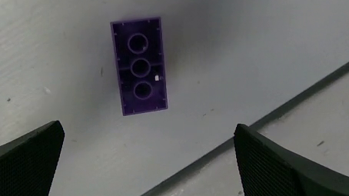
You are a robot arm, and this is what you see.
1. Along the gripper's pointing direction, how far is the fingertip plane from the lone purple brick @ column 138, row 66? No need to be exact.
~2 inches
